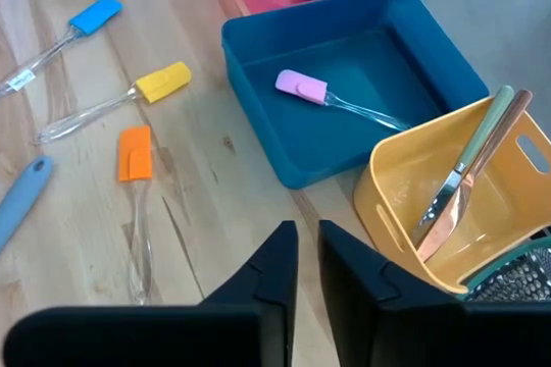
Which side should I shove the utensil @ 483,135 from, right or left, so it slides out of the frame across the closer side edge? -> left
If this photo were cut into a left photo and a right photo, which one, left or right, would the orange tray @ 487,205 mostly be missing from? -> left
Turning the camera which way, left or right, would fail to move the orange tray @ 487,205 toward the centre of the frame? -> left
